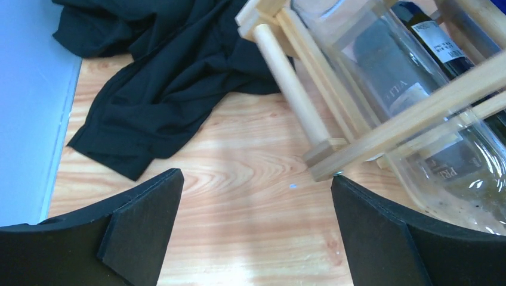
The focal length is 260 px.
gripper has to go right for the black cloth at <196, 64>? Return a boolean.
false
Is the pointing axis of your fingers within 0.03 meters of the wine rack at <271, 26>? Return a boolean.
false
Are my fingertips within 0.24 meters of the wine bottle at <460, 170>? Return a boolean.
true
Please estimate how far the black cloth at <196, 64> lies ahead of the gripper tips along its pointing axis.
Something like 6.9 inches.
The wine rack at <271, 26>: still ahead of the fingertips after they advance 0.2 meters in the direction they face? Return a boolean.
false
